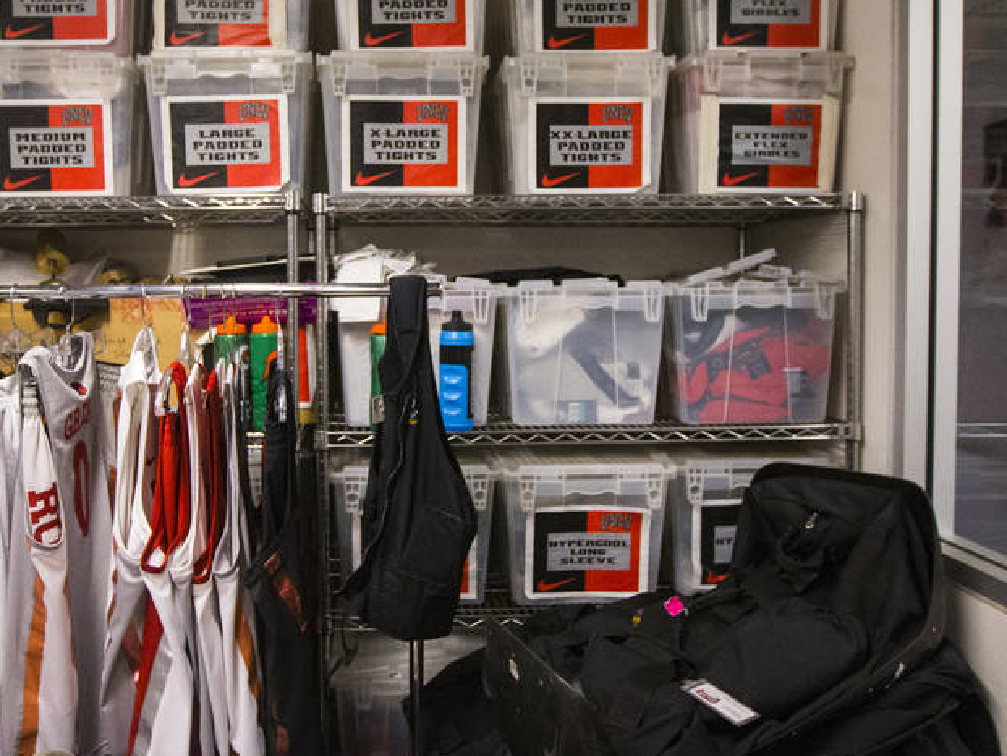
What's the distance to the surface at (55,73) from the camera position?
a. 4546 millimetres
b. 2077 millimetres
b. 2077 millimetres
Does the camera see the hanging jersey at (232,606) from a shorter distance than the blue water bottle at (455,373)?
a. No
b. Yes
b. Yes
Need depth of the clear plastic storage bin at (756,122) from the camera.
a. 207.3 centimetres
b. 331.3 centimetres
a. 207.3 centimetres
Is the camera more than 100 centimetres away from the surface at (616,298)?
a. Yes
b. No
a. Yes
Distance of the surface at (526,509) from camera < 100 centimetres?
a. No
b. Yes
a. No
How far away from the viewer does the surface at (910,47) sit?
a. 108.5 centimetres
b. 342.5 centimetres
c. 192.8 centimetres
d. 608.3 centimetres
c. 192.8 centimetres
